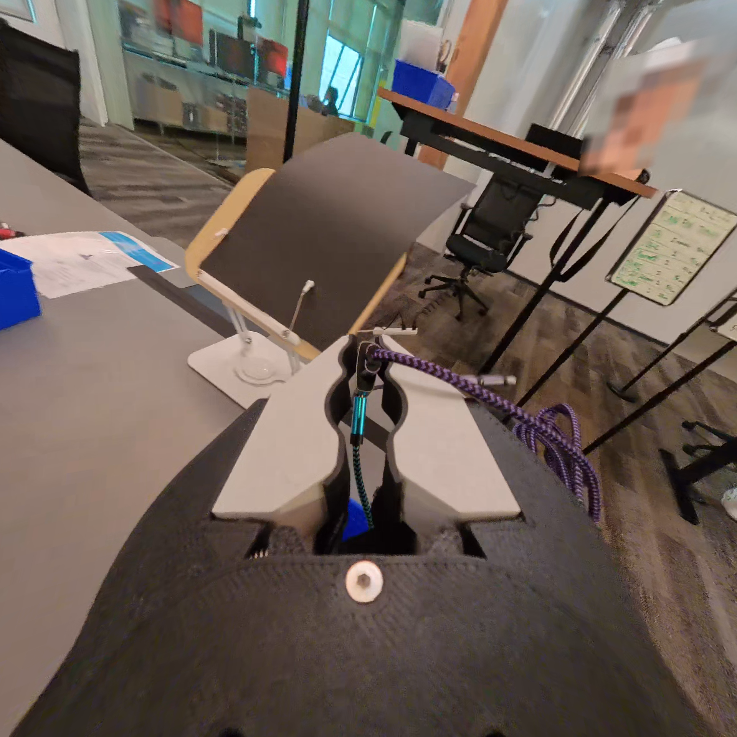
**I'm wondering how far the smooth grey desk at (99, 399) is from the hub at (365, 369). Answer in m. Roughly is fine.**
0.5

**How far away from the viewer does the smooth grey desk at (99, 399) sit, in m? Roughly is fine.**
0.5

**If I'm looking through this camera, how far away is the surface at (148, 118), in m? Roughly is fine.**
4.2

